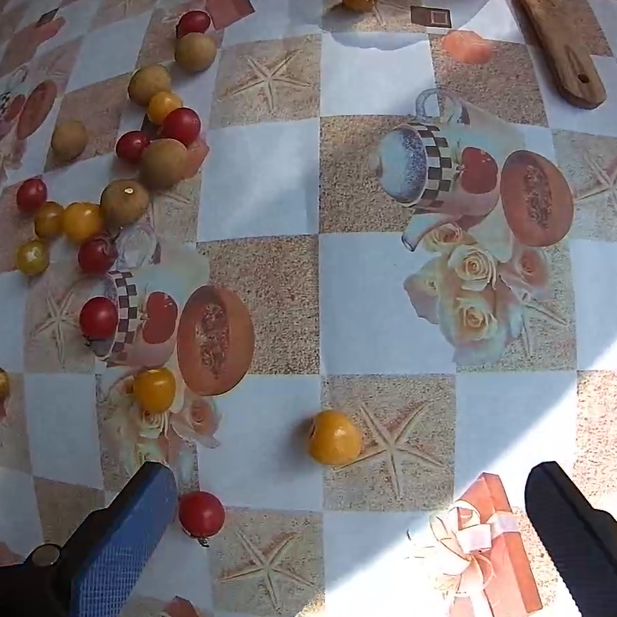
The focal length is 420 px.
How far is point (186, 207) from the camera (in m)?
0.197
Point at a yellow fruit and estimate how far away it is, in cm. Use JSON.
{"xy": [334, 442], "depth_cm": 17.2}
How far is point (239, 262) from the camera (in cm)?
19.5
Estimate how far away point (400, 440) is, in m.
0.189
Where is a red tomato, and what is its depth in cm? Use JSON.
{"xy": [34, 190], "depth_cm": 18.8}
